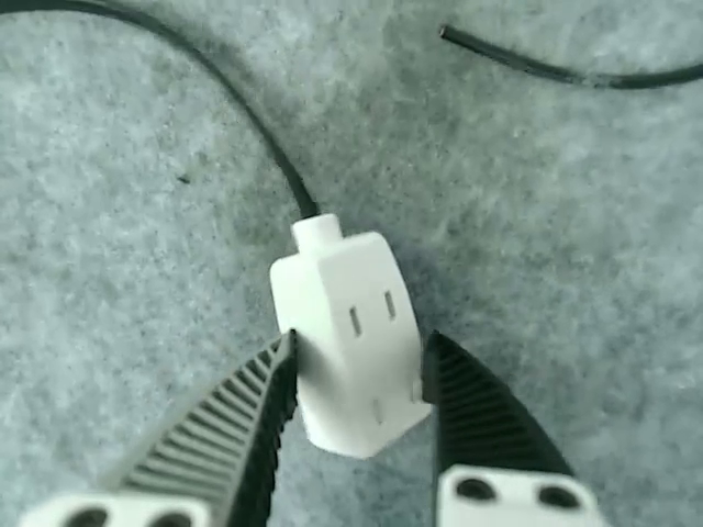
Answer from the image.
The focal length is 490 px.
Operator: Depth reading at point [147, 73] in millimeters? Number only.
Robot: 130
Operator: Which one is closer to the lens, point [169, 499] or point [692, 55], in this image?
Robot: point [169, 499]
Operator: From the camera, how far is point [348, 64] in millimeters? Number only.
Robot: 130
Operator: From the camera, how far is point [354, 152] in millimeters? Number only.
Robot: 133
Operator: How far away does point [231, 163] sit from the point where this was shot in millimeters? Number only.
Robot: 133
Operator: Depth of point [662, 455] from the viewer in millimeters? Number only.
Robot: 144
